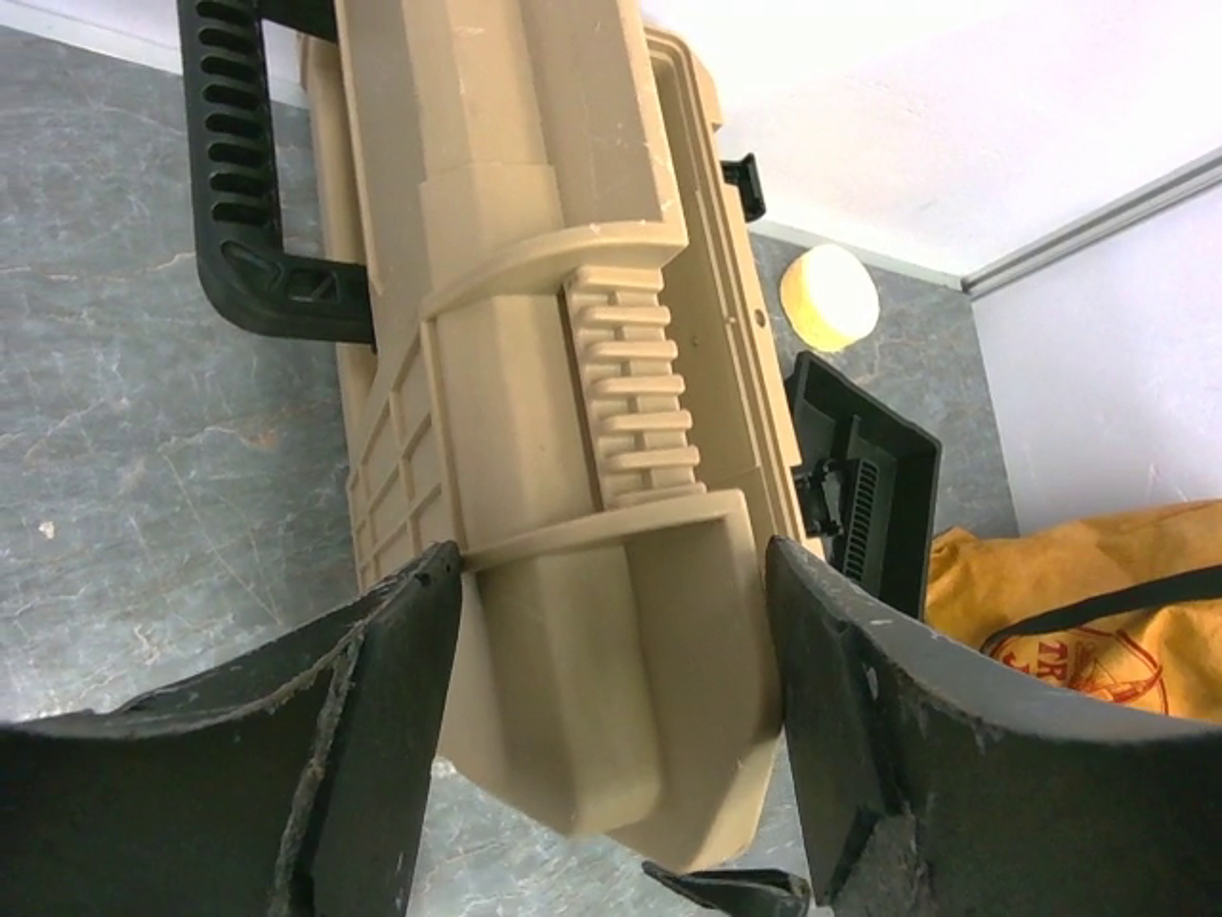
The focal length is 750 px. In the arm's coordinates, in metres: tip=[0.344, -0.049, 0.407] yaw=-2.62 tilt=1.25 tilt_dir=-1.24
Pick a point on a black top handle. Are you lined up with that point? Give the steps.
Black top handle: pixel (277, 295)
Going straight down, the gripper lands at: (612, 559)
Gap right in the image ≈ -0.065 m
Gap up in the image ≈ 0.088 m
Image right, in the arm's axes = (cos(yaw), sin(yaw)) = (cos(-2.62), sin(-2.62)) = (-0.867, -0.498)
Image up, in the arm's axes = (-sin(yaw), cos(yaw)) = (0.498, -0.867)
Move = gap right × image right + gap up × image up = -0.065 × (-0.867, -0.498) + 0.088 × (0.498, -0.867) = (0.100, -0.044) m
Goal = tip + move = (0.344, -0.049) + (0.100, -0.044) = (0.444, -0.093) m
Distance to move = √(0.100² + (-0.044)²) = 0.109 m
Lined up (within 0.02 m)? 0.109 ≥ 0.02, so no
